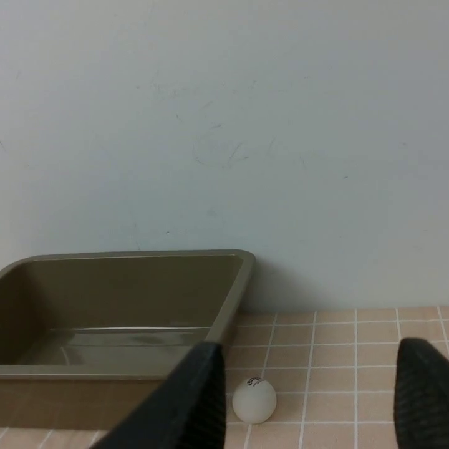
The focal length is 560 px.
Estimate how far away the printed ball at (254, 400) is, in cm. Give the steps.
Actual size ~ 4.0 cm
Endpoints: (238, 417), (270, 385)
Size in the image = sqrt((270 - 238)**2 + (417 - 385)**2) = 45 px
Distance from the camera = focal length * actual size / size in the image = 560 * 4.0 / 45 = 49.8 cm
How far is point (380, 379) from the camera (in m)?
0.560
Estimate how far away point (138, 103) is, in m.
0.607
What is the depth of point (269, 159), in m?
0.618
